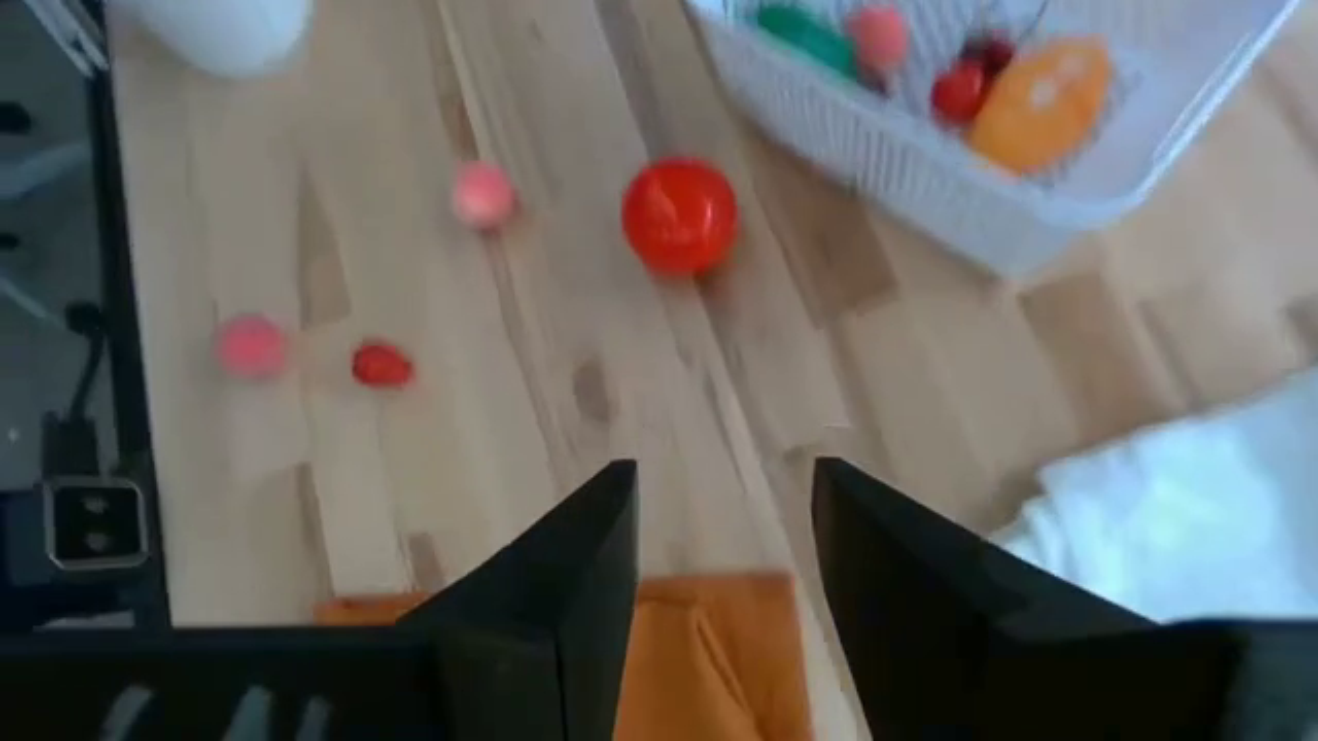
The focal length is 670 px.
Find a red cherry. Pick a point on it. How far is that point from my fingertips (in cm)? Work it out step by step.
Where the fingertips would meet: pixel (737, 485), depth ~ 10.9 cm
Red cherry: pixel (382, 367), depth ~ 33.5 cm
Ahead = object depth - fingertip depth = 33.5 - 10.9 = 22.6 cm
Right of the fingertips ~ -15.7 cm
Down from the fingertips ~ -2.1 cm
Distance = sqrt(ahead**2 + right**2 + down**2) = sqrt(22.6**2 + (-15.7)**2 + (-2.1)**2) = 27.6 cm
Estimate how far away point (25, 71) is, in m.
1.720
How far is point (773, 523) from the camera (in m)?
0.297
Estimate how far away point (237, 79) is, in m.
0.419
